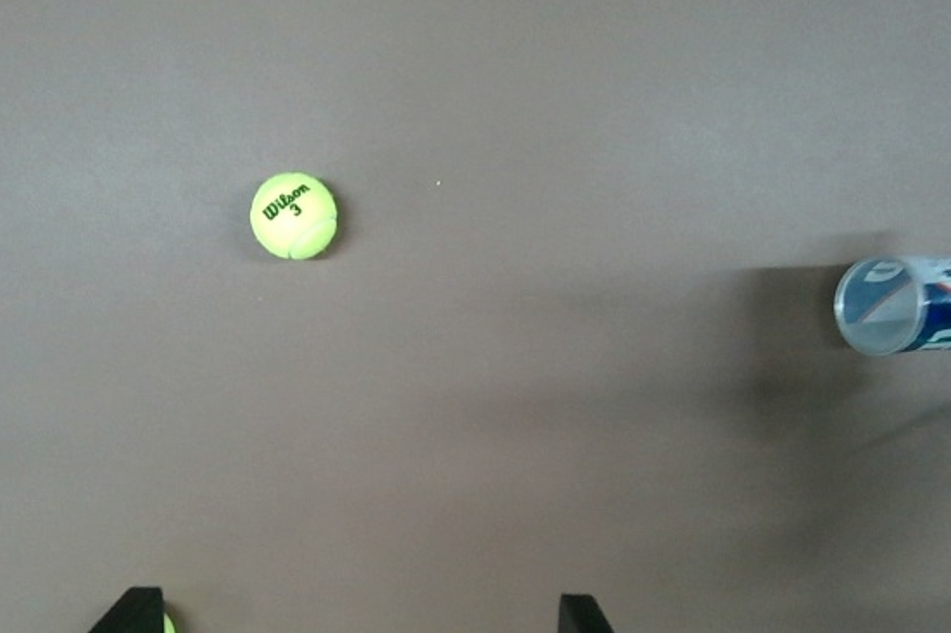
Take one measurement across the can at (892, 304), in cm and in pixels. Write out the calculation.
Real size ~ 7.8 cm
Endpoints: (892, 257), (892, 352)
Size in pixels = 352 - 257 = 95 px
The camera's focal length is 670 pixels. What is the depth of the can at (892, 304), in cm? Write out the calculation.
Distance = focal length * real size / size in pixels = 670 * 7.8 / 95 = 55.0 cm
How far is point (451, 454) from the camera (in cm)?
61.9
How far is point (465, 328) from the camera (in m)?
0.59
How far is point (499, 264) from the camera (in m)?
0.58
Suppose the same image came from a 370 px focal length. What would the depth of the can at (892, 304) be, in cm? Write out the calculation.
Distance = focal length * real size / size in pixels = 370 * 7.8 / 95 = 30.4 cm
